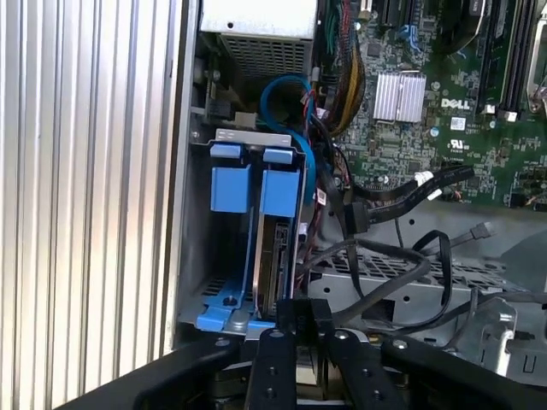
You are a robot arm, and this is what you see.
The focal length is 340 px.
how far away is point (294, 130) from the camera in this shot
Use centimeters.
About 25.5 cm.
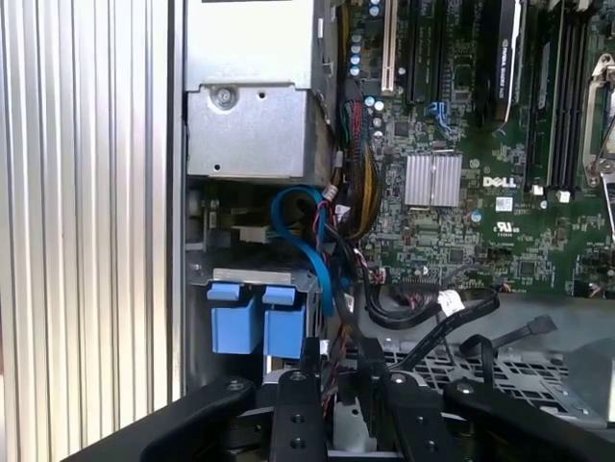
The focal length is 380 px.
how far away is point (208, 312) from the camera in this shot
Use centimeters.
About 24.5 cm.
